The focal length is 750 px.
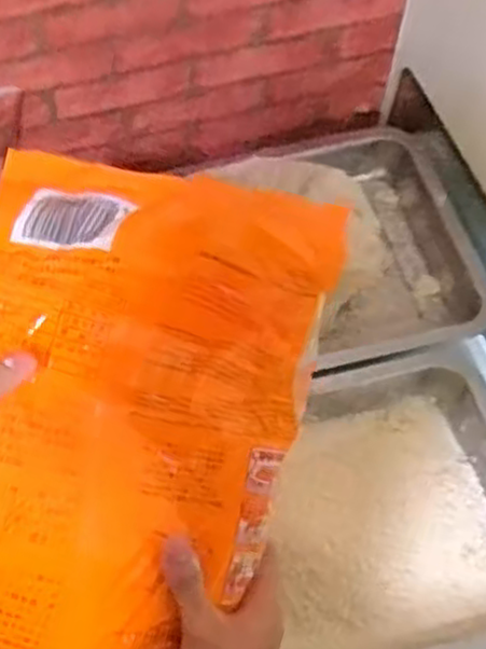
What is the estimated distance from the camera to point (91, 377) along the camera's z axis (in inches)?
17.20

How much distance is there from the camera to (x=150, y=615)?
16.92 inches

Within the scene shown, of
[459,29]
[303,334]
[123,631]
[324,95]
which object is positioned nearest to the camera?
[123,631]

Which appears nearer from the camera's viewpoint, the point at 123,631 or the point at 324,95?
the point at 123,631

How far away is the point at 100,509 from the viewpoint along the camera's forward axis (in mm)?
420

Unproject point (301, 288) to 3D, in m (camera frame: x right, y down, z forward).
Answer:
(0.033, -0.018, 0.471)

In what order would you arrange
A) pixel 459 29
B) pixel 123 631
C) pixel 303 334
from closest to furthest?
pixel 123 631
pixel 303 334
pixel 459 29

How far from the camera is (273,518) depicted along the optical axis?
60.2 cm

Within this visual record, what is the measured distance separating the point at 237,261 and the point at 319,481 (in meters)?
0.259

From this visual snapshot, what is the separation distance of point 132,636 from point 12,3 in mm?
559

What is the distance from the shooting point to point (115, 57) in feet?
2.563

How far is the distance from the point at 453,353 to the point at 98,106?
0.428 metres

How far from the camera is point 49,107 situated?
0.797 metres

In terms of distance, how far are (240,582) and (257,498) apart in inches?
2.19

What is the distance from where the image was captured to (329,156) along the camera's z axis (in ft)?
2.730

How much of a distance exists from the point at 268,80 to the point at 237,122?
0.187 ft

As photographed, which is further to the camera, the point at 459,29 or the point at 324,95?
the point at 324,95

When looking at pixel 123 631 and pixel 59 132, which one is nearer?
pixel 123 631

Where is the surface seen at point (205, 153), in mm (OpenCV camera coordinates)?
(-47, -186, 924)

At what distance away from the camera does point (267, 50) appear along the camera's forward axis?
834 mm

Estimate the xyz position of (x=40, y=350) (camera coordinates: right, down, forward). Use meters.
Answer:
(-0.115, 0.015, 0.423)

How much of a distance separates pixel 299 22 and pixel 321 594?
0.548 meters

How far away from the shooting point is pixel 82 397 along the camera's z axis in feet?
1.419
